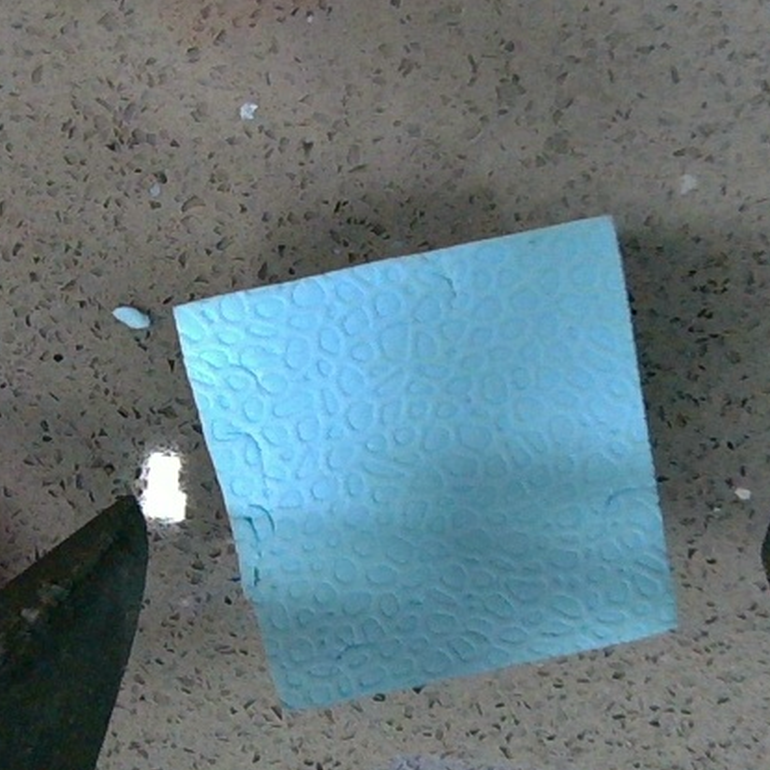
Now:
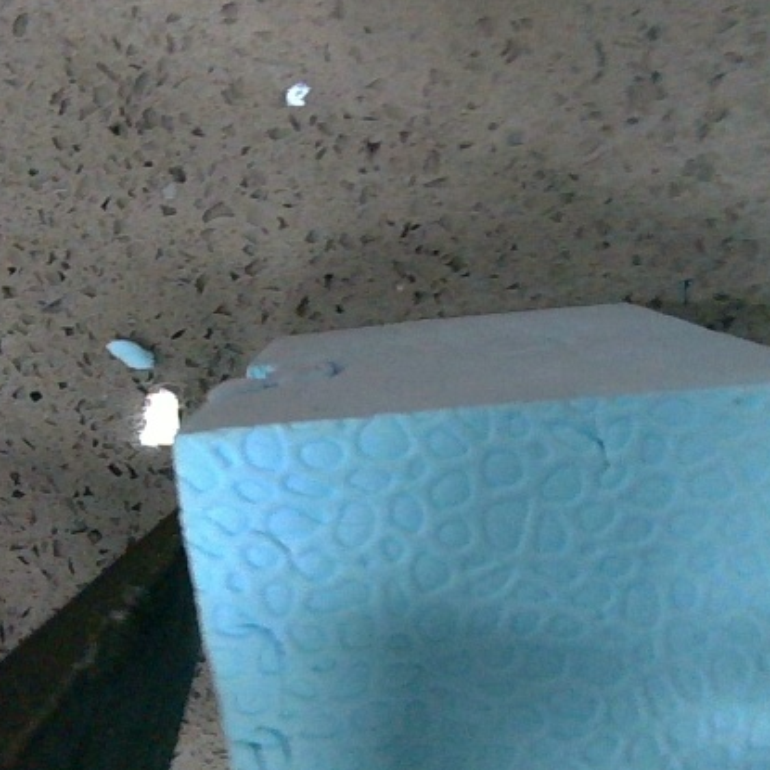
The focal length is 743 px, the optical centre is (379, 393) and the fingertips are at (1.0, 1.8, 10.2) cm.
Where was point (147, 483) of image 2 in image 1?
[149, 421]
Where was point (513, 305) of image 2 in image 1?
[420, 250]
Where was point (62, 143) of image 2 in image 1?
[71, 160]
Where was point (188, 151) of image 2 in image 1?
[168, 159]
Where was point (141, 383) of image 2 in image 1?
[141, 341]
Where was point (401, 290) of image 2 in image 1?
[338, 253]
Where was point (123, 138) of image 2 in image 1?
[118, 152]
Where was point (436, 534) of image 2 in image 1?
[350, 354]
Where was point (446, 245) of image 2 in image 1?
[369, 216]
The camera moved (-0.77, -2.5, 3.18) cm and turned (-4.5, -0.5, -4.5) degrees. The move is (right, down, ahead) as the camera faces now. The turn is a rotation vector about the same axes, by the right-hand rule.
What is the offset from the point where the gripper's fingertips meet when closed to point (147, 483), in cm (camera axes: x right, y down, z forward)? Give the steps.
Match in image 1: (149, 421)
Lens distortion: small
With the camera's turn undone = (149, 421) rotated by (4.5, 0.5, 4.5) degrees = (157, 345)
Parallax in y = 345 − 483 = -138 px
Pixels from centre = 345 − 393 = -48 px
Depth = (focal length × move down − pixels from centre × move ahead) ÷ parallax = (743 × (-2.5) − (-48) × 3.18) ÷ (-138) = (-1857.5 − (-152.64)) ÷ (-138) = -1704.86 ÷ (-138) = 12.4 cm
Right of the camera = (x − centre x) × depth ÷ focal length = (147 − 379) × 12.4 ÷ 743 = -3.9 cm
Down from the camera = (y − centre y) × depth ÷ focal length = (483 − 393) × 12.4 ÷ 743 = 1.5 cm
Offset = (right, down, depth) − fingertips = (-3.9, 1.5, 12.4) − (1.0, 1.8, 10.2) = (-4.9, -0.3, 2.2) cm
Between the fingers? no
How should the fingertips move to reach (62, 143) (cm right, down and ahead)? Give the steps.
Match in image 1: (71, 160)
Lens distortion: small
With the camera's turn undone = (71, 160) rotated by (4.5, 0.5, 4.5) degrees = (92, 71)
Parallax in y = 71 − 143 = -72 px
Pixels from centre = 71 − 393 = -322 px
Depth = (focal length × move down − pixels from centre × move ahead) ÷ parallax = (743 × (-2.5) − (-322) × 3.18) ÷ (-72) = (-1857.5 − (-1023.96)) ÷ (-72) = -833.54 ÷ (-72) = 11.6 cm
Right of the camera = (x − centre x) × depth ÷ focal length = (62 − 379) × 11.6 ÷ 743 = -4.9 cm
Down from the camera = (y − centre y) × depth ÷ focal length = (143 − 393) × 11.6 ÷ 743 = -3.9 cm
Offset = (right, down, depth) − fingertips = (-4.9, -3.9, 11.6) − (1.0, 1.8, 10.2) = (-5.9, -5.7, 1.4) cm
Between the fingers? no
